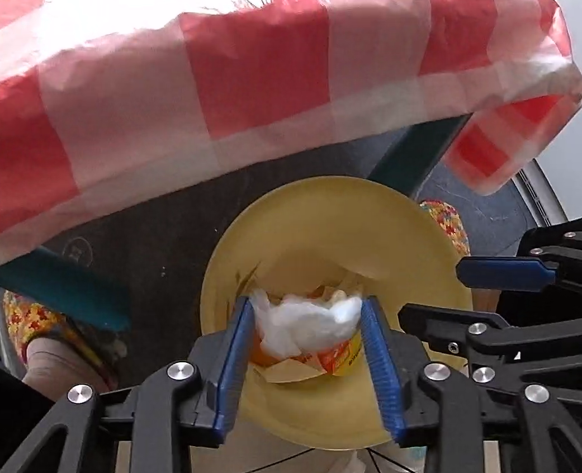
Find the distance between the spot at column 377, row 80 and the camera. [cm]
13.9cm
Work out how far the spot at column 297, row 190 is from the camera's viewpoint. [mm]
278mm
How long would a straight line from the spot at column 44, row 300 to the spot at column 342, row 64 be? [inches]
13.2in
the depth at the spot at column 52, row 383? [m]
0.299m
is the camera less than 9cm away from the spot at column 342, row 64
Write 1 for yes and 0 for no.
0
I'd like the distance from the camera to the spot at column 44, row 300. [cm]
27.5cm
